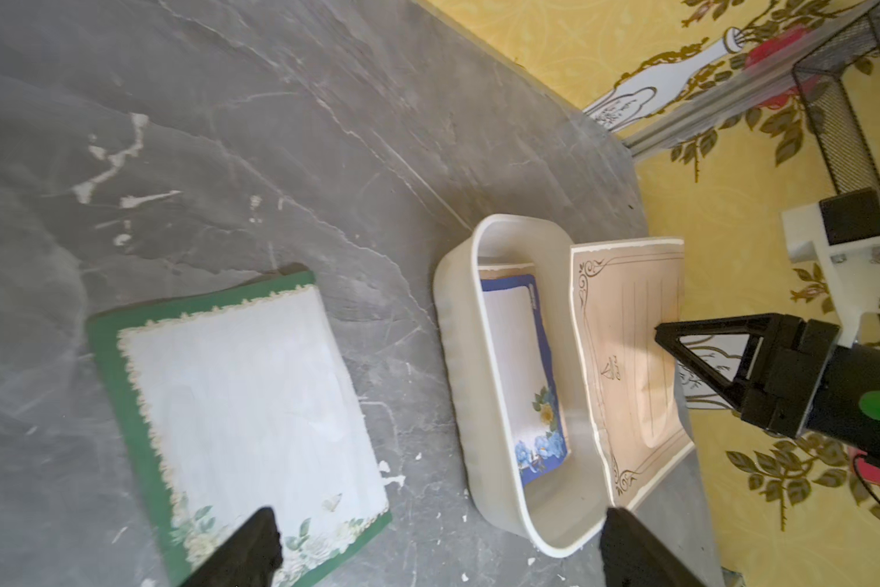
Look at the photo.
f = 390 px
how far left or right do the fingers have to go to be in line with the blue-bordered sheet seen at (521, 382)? right by 0.079 m
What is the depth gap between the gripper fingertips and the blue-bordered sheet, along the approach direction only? approximately 0.231 m
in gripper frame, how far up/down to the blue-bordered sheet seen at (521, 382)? down by 0.132 m
